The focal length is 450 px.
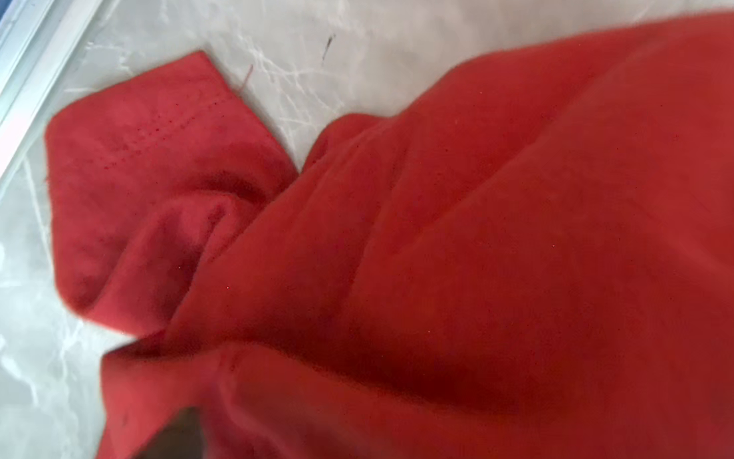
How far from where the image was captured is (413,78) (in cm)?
16.9

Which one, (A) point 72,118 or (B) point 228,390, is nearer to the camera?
(B) point 228,390

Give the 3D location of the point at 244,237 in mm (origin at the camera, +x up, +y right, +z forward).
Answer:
(-1, -36, 136)

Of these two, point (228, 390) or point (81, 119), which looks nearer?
point (228, 390)

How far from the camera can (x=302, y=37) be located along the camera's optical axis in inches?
6.66

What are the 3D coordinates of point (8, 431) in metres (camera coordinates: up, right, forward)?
(-0.071, -0.137, 0.192)

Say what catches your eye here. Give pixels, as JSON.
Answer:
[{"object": "cloth", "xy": [534, 269]}]

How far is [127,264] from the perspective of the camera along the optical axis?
0.500 feet

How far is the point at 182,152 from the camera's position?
0.168m

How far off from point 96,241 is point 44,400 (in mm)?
72

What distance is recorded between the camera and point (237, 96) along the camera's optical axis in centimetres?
16.9

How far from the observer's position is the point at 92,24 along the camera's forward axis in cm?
17.3

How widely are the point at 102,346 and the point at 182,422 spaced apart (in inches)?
4.51

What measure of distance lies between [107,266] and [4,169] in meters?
0.065

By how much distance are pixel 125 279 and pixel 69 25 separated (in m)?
0.100

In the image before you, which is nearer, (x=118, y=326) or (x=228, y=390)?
(x=228, y=390)

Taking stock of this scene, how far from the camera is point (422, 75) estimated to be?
169mm

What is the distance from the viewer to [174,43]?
0.172 metres
